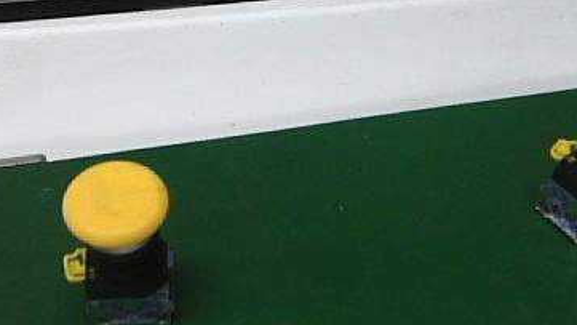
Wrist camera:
- To hold on to the yellow button located at column 117, row 199 with a single half-width crop, which side should I cut away, right or left?
- Right.
- Which vertical edge of the frame is not the closest one to the yellow button located at column 117, row 199, right or left?
- Right.
